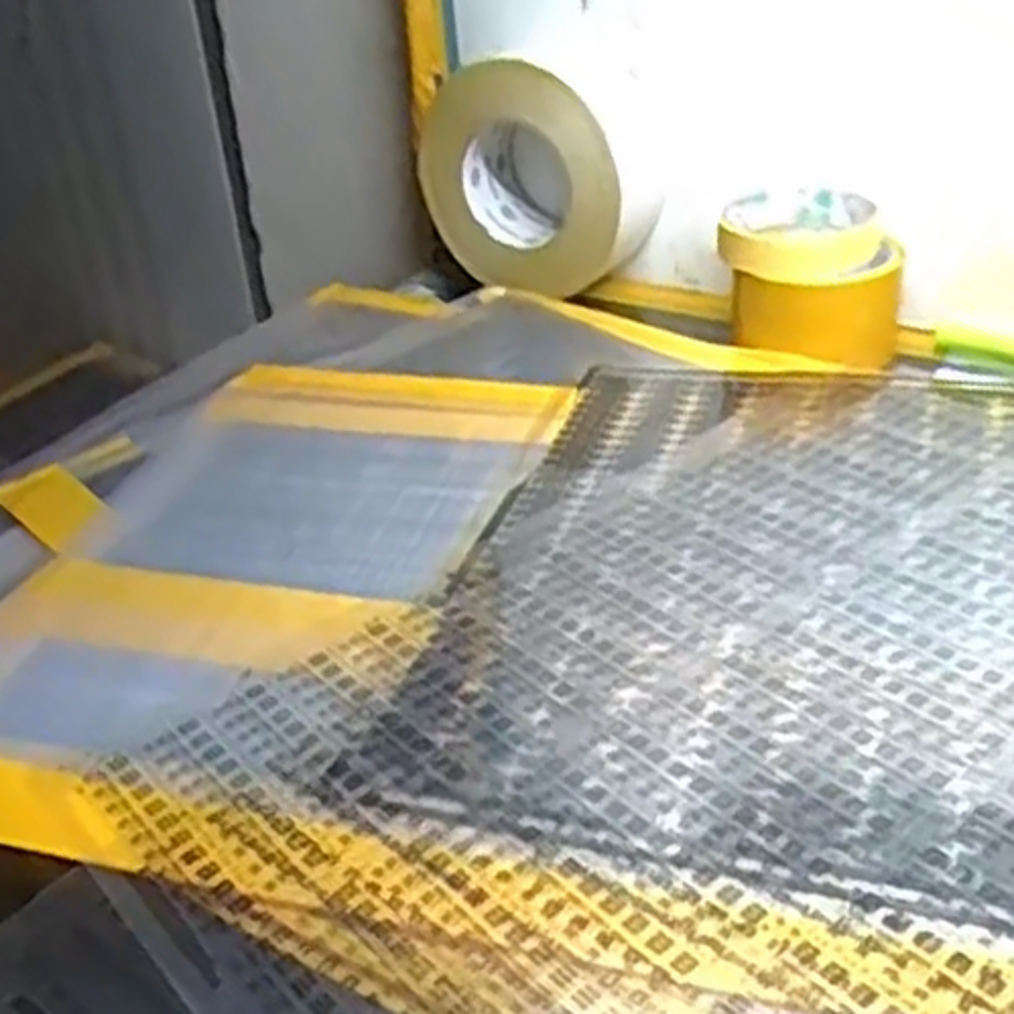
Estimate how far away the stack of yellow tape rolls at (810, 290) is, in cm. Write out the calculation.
Edge pixels: (719, 256), (904, 256)
True span ≈ 10.0 cm
Span in the image = 904 − 719 = 185 px
Focal length ≈ 1280 px
Depth = focal length × true span ÷ span in the image = 1280 × 10.0 ÷ 185 = 69.2 cm
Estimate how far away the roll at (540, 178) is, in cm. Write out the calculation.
Edge pixels: (418, 176), (665, 176)
True span ≈ 15.1 cm
Span in the image = 665 − 418 = 247 px
Depth = focal length × true span ÷ span in the image = 1280 × 15.1 ÷ 247 = 78.3 cm
